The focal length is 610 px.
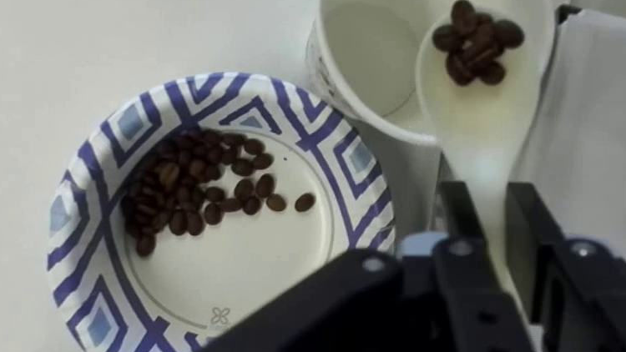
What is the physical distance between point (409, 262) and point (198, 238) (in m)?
0.191

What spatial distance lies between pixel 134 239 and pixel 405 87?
0.502 ft

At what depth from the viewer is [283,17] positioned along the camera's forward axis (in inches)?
12.24

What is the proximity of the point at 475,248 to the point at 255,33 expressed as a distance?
211 mm

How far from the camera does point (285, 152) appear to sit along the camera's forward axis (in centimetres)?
31.0

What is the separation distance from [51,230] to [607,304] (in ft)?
0.742

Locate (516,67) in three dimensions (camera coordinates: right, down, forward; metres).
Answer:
(0.063, -0.034, 0.184)

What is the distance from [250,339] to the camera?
101 mm

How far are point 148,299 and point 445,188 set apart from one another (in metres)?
0.188

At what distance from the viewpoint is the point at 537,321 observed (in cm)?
13.8

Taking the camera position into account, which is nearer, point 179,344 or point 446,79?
point 446,79

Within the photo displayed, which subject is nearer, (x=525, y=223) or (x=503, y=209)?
(x=525, y=223)

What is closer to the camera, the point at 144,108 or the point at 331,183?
the point at 144,108

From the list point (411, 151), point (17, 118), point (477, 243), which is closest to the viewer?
point (477, 243)

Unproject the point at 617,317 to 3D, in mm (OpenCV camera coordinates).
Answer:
(48, 23, 94)

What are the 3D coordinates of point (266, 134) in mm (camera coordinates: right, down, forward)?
(-22, -21, 305)

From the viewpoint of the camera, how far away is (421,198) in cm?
32.6

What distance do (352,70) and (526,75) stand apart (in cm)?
13.8

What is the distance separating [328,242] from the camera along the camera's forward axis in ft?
1.032

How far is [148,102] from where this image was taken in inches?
10.48

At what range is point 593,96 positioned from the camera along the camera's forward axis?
215 mm

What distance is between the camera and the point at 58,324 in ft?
0.984

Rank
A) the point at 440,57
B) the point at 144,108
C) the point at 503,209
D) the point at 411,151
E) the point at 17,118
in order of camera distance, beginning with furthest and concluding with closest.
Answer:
the point at 411,151, the point at 17,118, the point at 144,108, the point at 440,57, the point at 503,209
